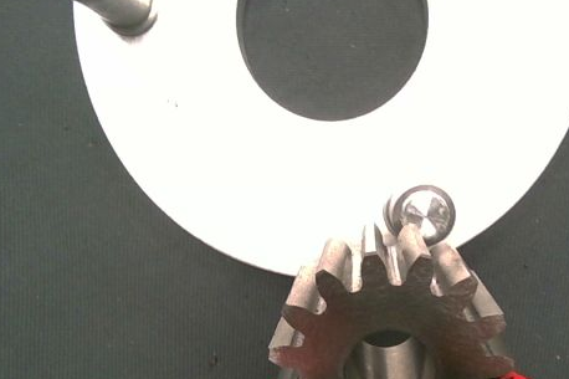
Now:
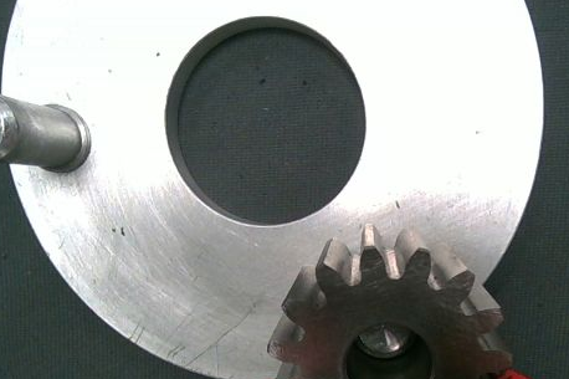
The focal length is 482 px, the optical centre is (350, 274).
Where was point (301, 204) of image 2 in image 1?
[364, 86]
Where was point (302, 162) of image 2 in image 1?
[368, 45]
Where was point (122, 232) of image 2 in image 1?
[189, 103]
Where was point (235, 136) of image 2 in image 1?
[304, 16]
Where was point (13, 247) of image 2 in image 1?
[75, 118]
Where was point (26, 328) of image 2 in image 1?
[82, 201]
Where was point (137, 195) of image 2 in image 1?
[206, 66]
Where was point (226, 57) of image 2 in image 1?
out of view
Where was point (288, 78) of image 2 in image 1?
out of view
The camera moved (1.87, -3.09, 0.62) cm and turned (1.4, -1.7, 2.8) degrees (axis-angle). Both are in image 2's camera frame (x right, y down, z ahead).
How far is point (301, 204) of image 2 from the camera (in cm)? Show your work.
Same point in image 1: (364, 86)
Lens distortion: small
Without the rotation = (364, 86) rotated by (-1.4, 1.7, -2.8) degrees = (369, 98)
Shift in y = 98 − 204 = -106 px
Pixels from centre = 98 − 274 = -176 px
Depth = (focal length × move down − pixels from centre × move ahead) ÷ shift = (482 × (-3.09) − (-176) × 0.62) ÷ (-106) = (-1489.38 − (-109.12)) ÷ (-106) = -1380.26 ÷ (-106) = 13.0 cm
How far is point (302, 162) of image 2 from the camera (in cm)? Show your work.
Same point in image 1: (368, 45)
Lens distortion: small
Without the rotation = (368, 45) rotated by (-1.4, 1.7, -2.8) degrees = (371, 58)
Shift in y = 58 − 162 = -104 px
Pixels from centre = 58 − 274 = -216 px
Depth = (focal length × move down − pixels from centre × move ahead) ÷ shift = (482 × (-3.09) − (-216) × 0.62) ÷ (-104) = (-1489.38 − (-133.92)) ÷ (-104) = -1355.46 ÷ (-104) = 13.0 cm
